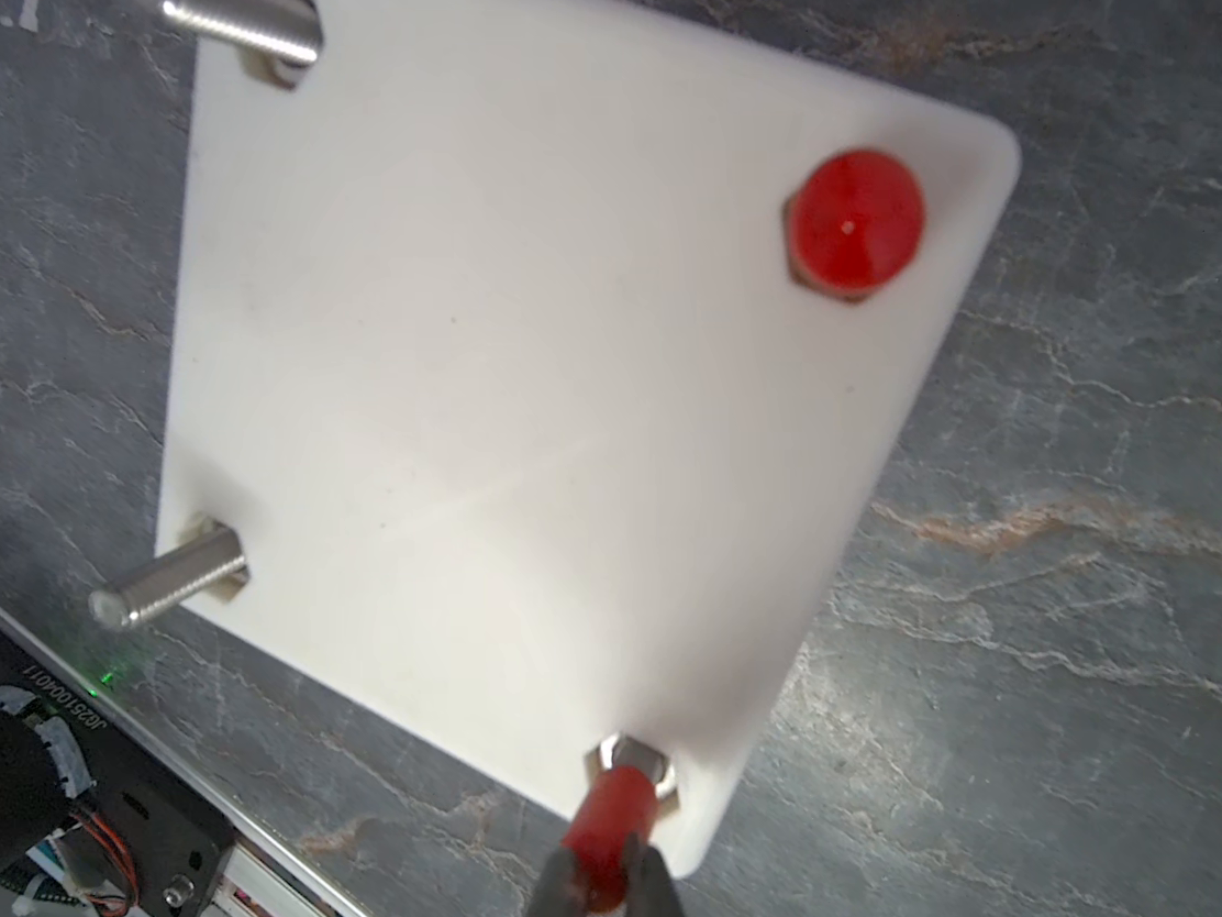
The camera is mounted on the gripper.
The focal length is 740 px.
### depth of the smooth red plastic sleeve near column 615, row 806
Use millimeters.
About 103 mm.

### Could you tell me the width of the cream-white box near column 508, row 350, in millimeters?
About 106 mm.

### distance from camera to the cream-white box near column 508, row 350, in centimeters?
About 10.1 cm.

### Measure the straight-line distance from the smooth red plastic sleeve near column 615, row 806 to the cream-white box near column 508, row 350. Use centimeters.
About 6.0 cm.

